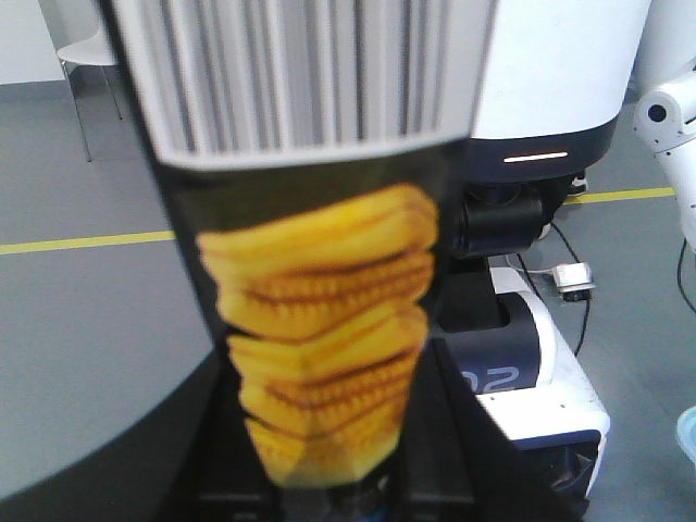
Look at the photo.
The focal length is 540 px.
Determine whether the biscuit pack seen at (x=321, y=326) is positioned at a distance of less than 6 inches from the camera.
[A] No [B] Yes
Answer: [B]
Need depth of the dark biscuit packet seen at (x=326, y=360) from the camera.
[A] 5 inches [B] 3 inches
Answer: [B]
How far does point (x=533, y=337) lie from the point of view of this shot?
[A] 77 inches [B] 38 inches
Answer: [B]
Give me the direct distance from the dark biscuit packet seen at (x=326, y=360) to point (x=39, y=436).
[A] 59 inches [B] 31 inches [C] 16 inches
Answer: [A]
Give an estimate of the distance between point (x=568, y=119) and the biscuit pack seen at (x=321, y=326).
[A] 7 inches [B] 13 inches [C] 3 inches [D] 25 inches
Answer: [D]
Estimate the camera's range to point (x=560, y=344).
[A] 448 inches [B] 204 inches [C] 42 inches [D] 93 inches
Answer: [C]
